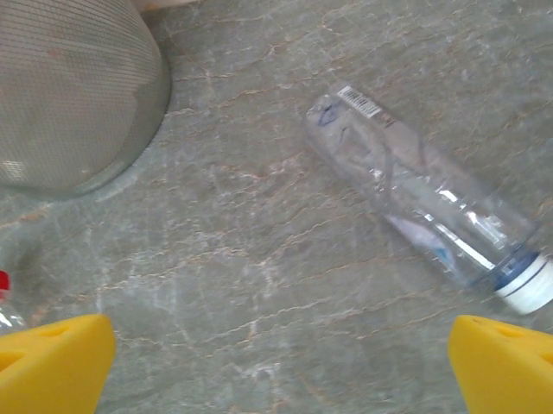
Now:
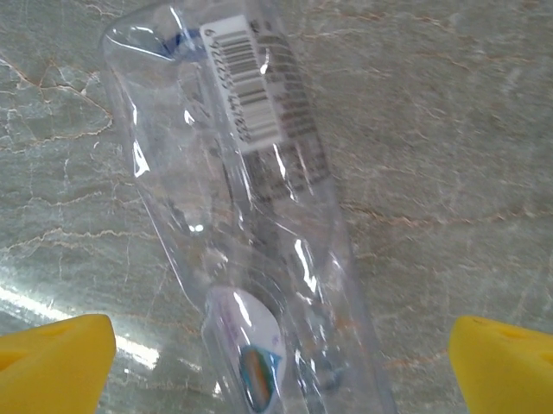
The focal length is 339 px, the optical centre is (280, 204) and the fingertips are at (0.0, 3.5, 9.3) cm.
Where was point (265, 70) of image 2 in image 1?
[361, 95]
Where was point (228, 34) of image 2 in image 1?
[346, 91]
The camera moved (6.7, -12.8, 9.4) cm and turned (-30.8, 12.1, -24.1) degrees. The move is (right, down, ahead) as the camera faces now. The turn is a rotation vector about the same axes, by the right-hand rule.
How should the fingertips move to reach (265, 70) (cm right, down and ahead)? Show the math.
In image 1: (361, 95)
Lens distortion: small
With the camera's turn undone = (361, 95) rotated by (30.8, -12.1, 24.1) degrees = (399, -108)
Disparity in y = -108 - 70 = -178 px
Pixels from centre = -108 - 204 = -312 px
Depth = (focal length * move down - pixels from centre * move ahead) / disparity = (339 * (-12.8) - (-312) * 9.4) / (-178) = (-4339.2 - (-2932.8)) / (-178) = -1406.4 / (-178) = 7.9 cm
Right of the camera = (x - centre x) * depth / focal length = (265 - 280) * 7.9 / 339 = -0.3 cm
Down from the camera = (y - centre y) * depth / focal length = (70 - 204) * 7.9 / 339 = -3.1 cm
Offset = (right, down, depth) - fingertips = (-0.3, -3.1, 7.9) - (0.0, 3.5, 9.3) = (-0.3, -6.6, -1.4) cm
Between the fingers? no
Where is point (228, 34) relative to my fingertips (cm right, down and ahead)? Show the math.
In image 1: (346, 91)
Lens distortion: small
With the camera's turn undone = (346, 91) rotated by (30.8, -12.1, 24.1) degrees = (387, -126)
Disparity in y = -126 - 34 = -160 px
Pixels from centre = -126 - 204 = -330 px
Depth = (focal length * move down - pixels from centre * move ahead) / disparity = (339 * (-12.8) - (-330) * 9.4) / (-160) = (-4339.2 - (-3102)) / (-160) = -1237.2 / (-160) = 7.7 cm
Right of the camera = (x - centre x) * depth / focal length = (228 - 280) * 7.7 / 339 = -1.2 cm
Down from the camera = (y - centre y) * depth / focal length = (34 - 204) * 7.7 / 339 = -3.9 cm
Offset = (right, down, depth) - fingertips = (-1.2, -3.9, 7.7) - (0.0, 3.5, 9.3) = (-1.2, -7.4, -1.6) cm
Between the fingers? no
